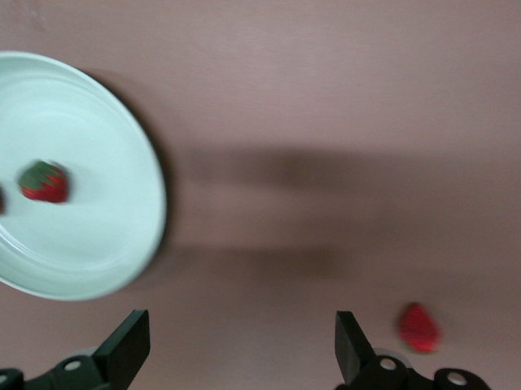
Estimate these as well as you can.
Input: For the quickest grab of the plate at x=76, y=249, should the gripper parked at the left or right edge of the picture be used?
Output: left
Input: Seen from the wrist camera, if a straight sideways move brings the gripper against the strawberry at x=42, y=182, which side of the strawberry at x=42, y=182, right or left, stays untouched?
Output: left
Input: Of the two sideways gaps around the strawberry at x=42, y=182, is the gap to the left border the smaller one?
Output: yes
